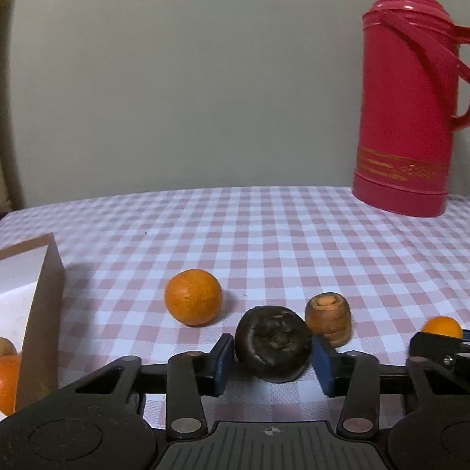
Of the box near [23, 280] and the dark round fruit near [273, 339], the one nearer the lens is the dark round fruit.
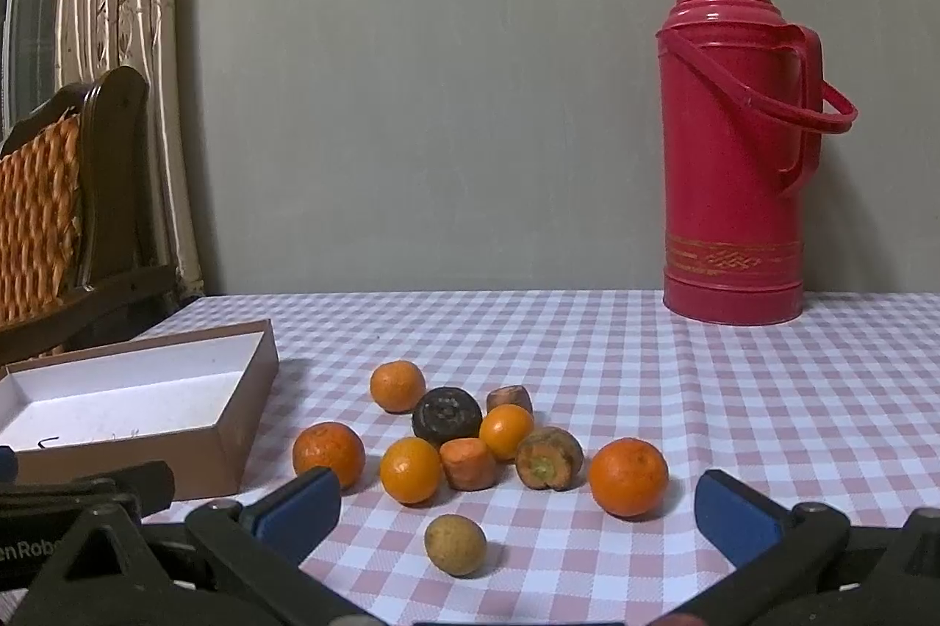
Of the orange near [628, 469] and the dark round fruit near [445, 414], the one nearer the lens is the orange.
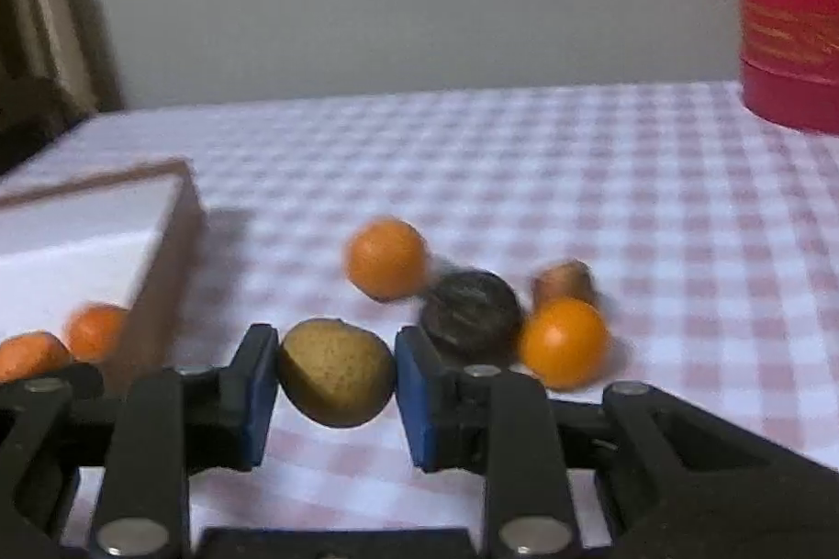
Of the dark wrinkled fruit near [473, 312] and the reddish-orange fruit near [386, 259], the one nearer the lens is the dark wrinkled fruit.
